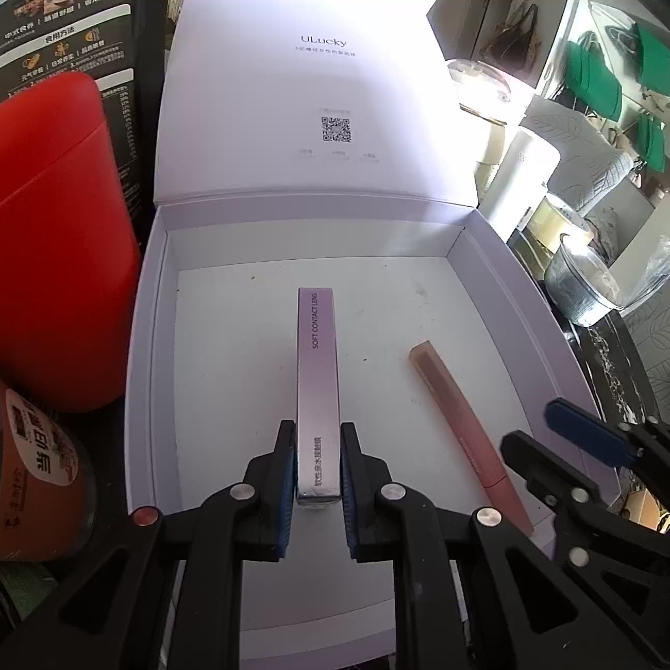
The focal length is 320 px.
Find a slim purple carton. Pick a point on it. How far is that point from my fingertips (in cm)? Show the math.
Where the fingertips would meet: at (313, 431), depth ≈ 13.1 cm
Slim purple carton: at (319, 440), depth ≈ 10.7 cm
Ahead = object depth - fingertip depth = 10.7 - 13.1 = -2.4 cm
Right of the fingertips ≈ 0.2 cm
Down from the fingertips ≈ -0.3 cm
Total distance = √(ahead² + right² + down²) = √((-2.4)² + 0.2² + (-0.3)²) = 2.4 cm
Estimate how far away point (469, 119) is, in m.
0.19
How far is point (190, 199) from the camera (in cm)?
15.5
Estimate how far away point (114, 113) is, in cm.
11.9
